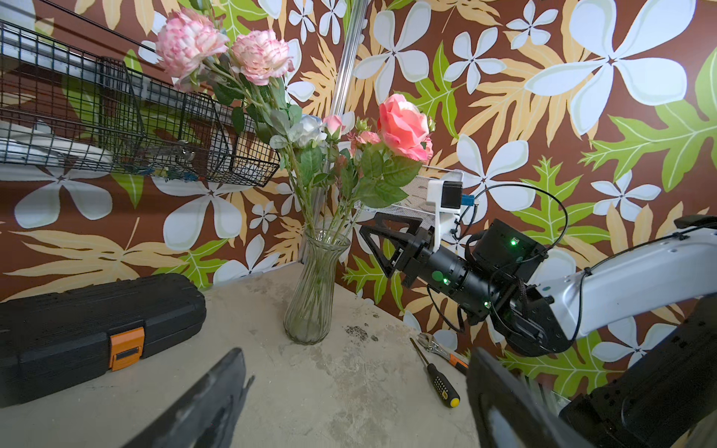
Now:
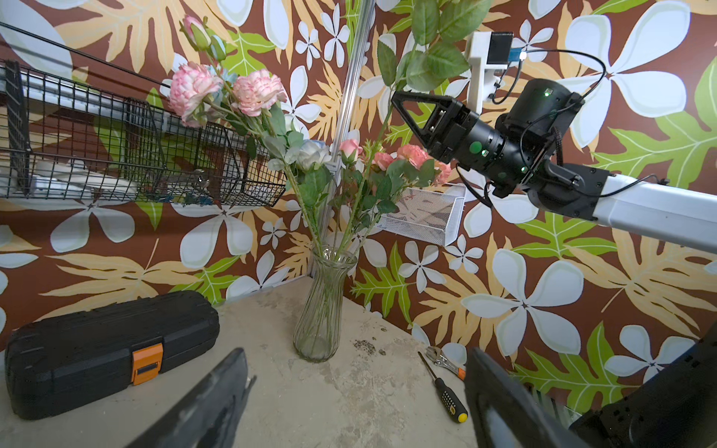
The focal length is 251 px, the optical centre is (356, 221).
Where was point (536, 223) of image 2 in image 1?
[531, 210]
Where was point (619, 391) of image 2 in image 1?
[604, 375]
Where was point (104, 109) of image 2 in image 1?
[73, 69]
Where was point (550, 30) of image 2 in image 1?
[555, 12]
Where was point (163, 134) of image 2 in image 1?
[142, 102]
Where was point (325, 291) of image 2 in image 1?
[317, 276]
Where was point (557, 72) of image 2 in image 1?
[560, 56]
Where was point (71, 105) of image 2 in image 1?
[34, 61]
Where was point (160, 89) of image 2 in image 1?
[139, 50]
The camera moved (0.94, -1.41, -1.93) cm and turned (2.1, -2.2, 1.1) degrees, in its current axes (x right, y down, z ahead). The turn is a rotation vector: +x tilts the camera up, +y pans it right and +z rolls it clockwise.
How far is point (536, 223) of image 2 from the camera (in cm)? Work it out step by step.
Match in image 1: (531, 210)
Lens distortion: small
Corrected for the turn = (531, 210) rotated by (-2.1, 2.2, -1.1) degrees = (545, 215)
Shift in x = 545 - 536 = 9 px, too small to triangulate
Estimated depth ≈ 60.6 cm
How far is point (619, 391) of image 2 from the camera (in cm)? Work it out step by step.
Match in image 1: (604, 375)
Lens distortion: small, but non-square pixels can throw off triangulation
Estimated depth ≈ 54.3 cm
